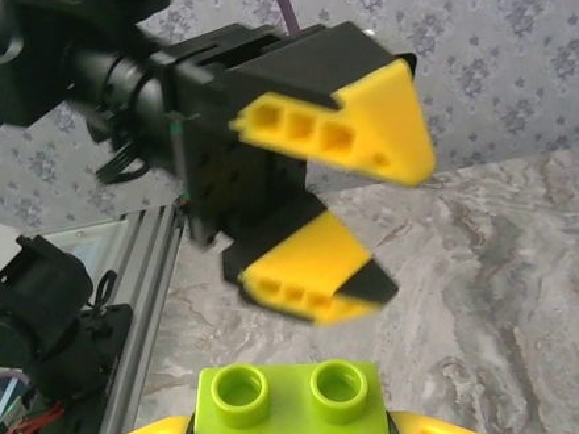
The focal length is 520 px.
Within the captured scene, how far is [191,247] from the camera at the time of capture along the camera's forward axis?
64.2 centimetres

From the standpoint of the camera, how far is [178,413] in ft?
1.43

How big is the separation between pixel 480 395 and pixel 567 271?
168 millimetres

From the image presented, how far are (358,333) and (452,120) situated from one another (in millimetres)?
356

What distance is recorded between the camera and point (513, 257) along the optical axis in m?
0.51

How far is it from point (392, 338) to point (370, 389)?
389 millimetres

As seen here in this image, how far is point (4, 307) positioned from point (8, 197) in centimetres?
40.3

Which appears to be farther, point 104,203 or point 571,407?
point 104,203

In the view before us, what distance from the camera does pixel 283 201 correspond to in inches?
9.95

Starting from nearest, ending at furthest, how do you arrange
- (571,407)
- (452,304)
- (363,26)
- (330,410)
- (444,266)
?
(330,410) < (571,407) < (452,304) < (444,266) < (363,26)

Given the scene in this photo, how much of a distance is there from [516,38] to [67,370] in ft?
2.02

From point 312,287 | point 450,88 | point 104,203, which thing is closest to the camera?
point 312,287

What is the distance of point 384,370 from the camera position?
42.9 centimetres

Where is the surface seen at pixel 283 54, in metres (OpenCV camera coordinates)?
(-0.002, -0.054, 0.173)

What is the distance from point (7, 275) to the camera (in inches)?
15.62

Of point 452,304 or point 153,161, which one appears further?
point 452,304

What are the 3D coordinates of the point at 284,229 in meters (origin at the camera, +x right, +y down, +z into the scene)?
(-0.002, 0.006, 0.239)

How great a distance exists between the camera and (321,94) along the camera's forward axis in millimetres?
157

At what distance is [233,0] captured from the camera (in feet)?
1.96

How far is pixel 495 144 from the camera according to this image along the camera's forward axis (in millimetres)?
710

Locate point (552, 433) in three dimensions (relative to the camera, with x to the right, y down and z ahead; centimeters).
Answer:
(18.7, 15.4, 35.5)

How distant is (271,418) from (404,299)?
431 millimetres

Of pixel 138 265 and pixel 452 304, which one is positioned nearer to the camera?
pixel 452 304
